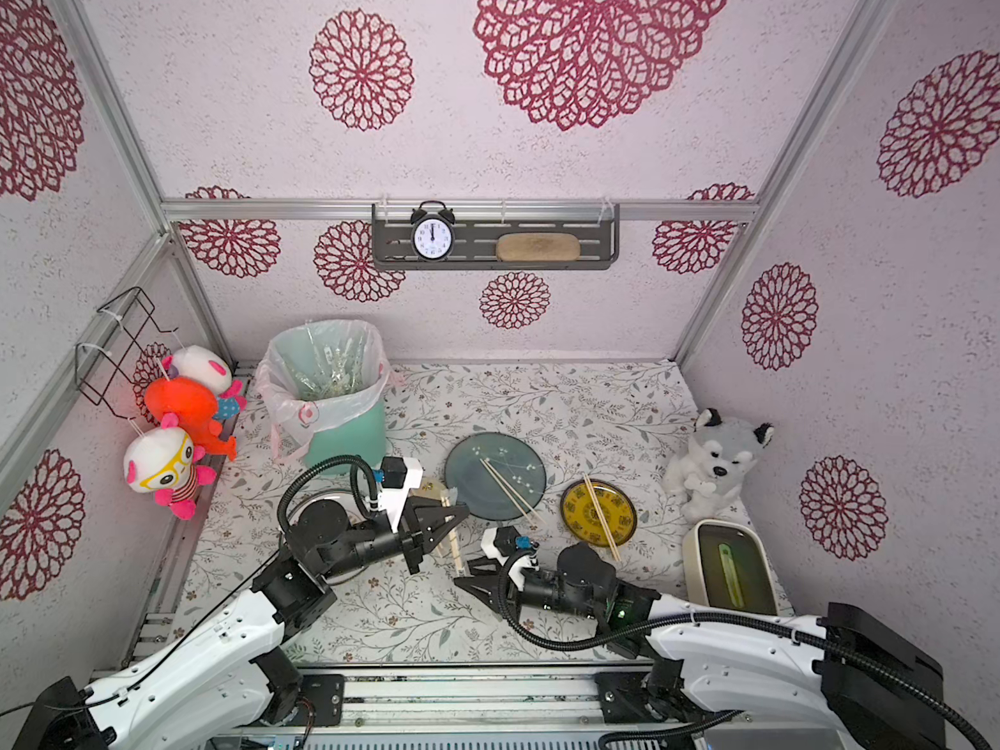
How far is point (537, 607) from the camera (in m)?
0.664
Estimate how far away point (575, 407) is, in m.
1.148
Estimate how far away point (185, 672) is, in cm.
46.9
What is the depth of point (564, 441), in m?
1.088
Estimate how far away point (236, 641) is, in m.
0.504
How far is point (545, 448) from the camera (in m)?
1.074
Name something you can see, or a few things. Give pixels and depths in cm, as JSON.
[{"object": "yellow black patterned plate", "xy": [579, 514], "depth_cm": 96.3}]
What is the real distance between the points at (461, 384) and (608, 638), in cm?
69.7
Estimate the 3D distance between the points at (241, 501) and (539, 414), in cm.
69.1
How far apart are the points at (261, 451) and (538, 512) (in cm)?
62.0
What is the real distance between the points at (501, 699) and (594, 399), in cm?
69.2
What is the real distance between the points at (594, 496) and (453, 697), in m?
0.461
